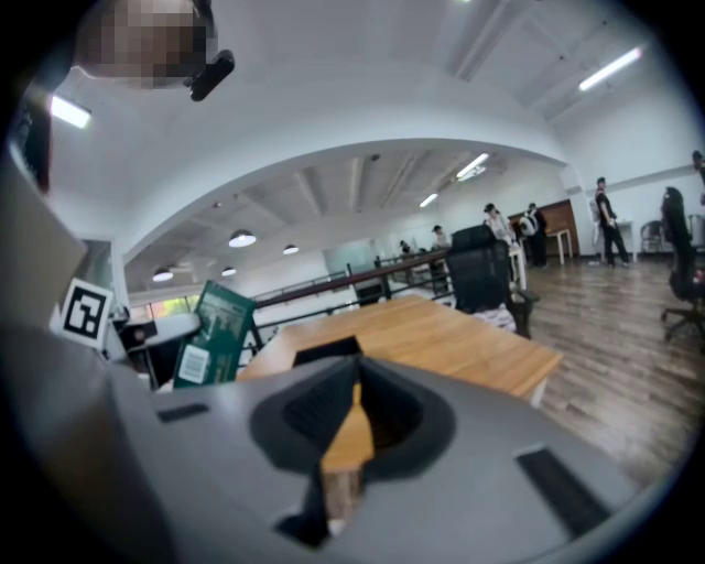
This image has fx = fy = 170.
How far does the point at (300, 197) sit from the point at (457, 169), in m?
4.85 m

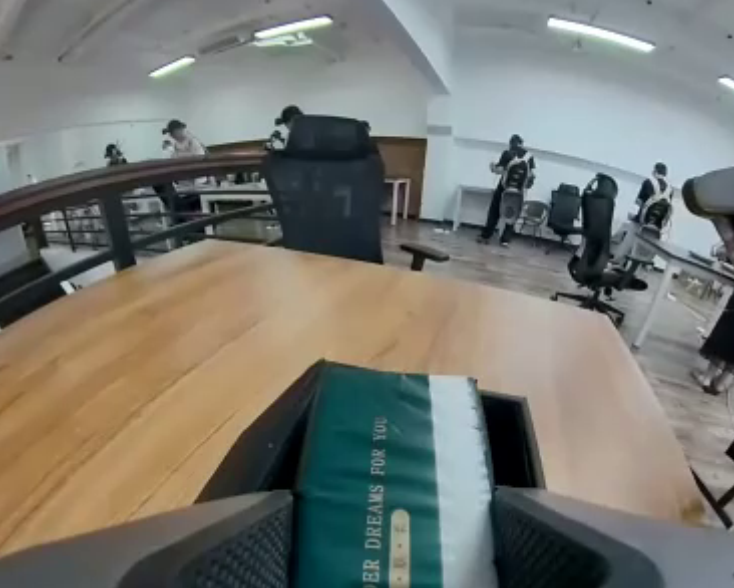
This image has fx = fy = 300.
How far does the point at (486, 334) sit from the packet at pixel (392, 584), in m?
0.38 m

